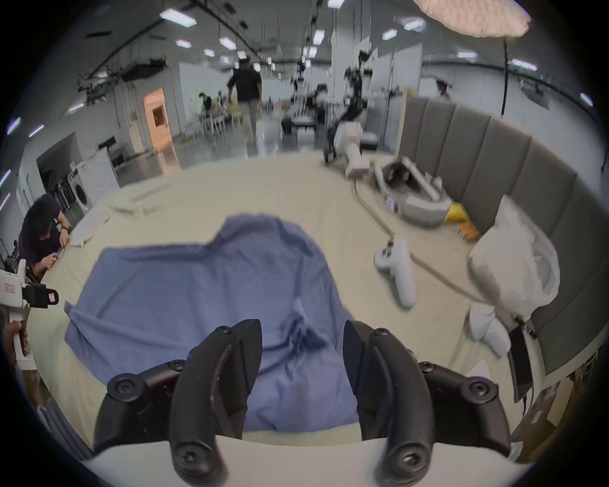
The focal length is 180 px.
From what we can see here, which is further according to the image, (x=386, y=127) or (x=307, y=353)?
(x=386, y=127)

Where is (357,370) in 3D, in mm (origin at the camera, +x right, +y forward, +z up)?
(29, 80, -70)

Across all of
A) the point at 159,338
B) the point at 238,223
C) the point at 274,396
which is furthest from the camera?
the point at 238,223

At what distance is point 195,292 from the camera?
10.79 inches

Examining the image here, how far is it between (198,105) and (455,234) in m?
7.249

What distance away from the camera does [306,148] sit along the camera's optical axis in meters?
2.540

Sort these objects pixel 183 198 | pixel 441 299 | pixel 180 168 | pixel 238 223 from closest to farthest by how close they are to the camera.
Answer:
pixel 441 299, pixel 238 223, pixel 183 198, pixel 180 168

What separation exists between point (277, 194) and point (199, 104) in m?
6.839

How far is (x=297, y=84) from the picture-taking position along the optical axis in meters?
2.562

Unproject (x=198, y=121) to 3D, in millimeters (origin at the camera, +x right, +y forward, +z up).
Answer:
(-3492, 4349, 4023)

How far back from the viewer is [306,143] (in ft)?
9.134

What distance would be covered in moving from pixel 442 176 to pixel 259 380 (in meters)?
0.787

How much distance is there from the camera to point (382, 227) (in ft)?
1.311

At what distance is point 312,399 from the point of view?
0.169 m

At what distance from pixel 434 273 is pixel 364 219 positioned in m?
0.207

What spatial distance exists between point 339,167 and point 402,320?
0.606m

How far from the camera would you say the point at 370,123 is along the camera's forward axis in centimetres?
312.4

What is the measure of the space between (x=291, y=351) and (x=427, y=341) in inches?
8.35

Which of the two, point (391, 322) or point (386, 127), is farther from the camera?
point (386, 127)

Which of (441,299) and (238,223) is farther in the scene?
(238,223)

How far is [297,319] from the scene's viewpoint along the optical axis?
250 millimetres

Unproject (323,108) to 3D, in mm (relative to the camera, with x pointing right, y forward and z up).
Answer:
(429, 3378, 3104)

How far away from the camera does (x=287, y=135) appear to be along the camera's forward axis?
331.2cm
